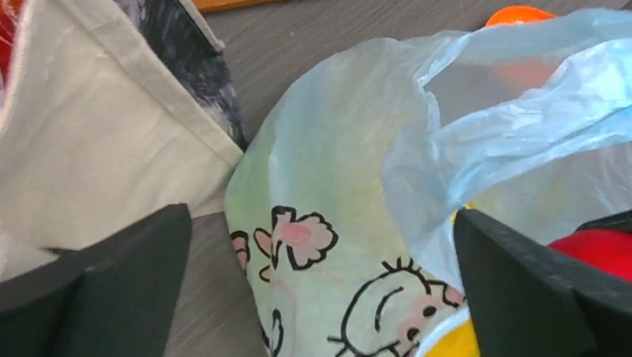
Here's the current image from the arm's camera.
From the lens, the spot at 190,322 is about 15.7in away.
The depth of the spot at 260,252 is 13.1in.
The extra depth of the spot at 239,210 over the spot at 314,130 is 2.2in.
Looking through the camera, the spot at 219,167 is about 13.8in away.
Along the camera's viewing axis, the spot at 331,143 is 11.4in out.
